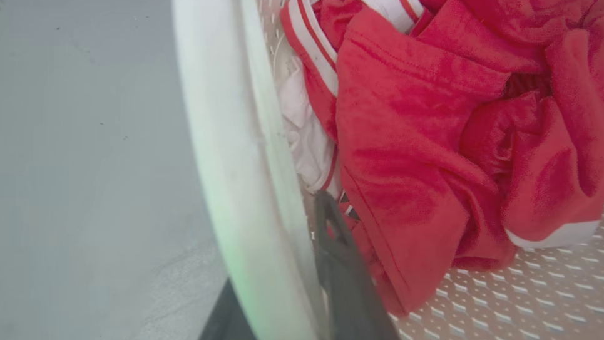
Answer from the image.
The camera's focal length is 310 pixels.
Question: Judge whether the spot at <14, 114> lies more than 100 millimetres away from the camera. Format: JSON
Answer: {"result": true}

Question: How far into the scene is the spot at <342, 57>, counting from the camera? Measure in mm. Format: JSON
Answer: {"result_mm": 173}

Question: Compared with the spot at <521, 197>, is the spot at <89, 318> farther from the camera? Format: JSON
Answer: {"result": true}

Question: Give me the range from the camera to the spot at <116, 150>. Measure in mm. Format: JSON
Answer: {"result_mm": 219}

